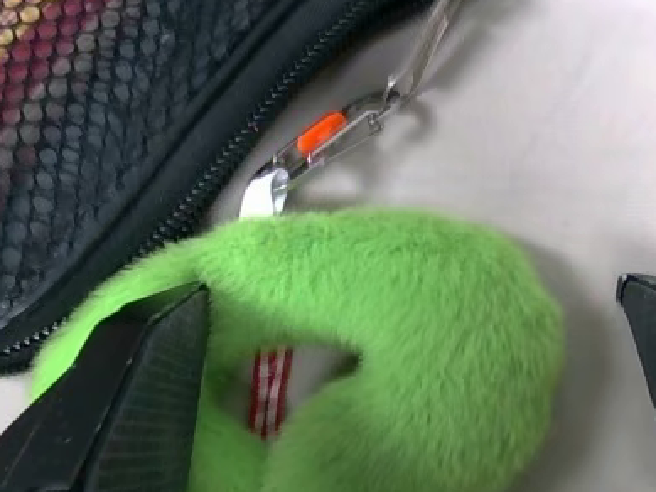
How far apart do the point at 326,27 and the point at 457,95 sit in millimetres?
29

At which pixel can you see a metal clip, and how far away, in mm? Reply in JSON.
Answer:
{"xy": [338, 140], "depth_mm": 126}

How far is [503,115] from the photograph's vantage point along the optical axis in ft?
0.414

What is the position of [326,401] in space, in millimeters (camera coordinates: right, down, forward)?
(0, 23, 100)

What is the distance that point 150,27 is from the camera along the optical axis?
0.130m

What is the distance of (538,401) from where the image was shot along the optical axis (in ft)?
0.319

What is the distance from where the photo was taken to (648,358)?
0.295ft

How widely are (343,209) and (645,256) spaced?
53mm

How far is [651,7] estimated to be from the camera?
128 millimetres

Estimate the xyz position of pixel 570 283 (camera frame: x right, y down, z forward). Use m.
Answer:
(0.041, 0.006, 0.110)

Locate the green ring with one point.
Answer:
(390, 364)

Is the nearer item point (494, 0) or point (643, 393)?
point (643, 393)

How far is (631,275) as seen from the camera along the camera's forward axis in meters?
0.102

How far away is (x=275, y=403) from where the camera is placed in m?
0.107

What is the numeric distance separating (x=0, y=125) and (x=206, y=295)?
2.40 inches

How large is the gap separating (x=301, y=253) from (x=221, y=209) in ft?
0.105

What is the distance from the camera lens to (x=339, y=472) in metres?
0.096
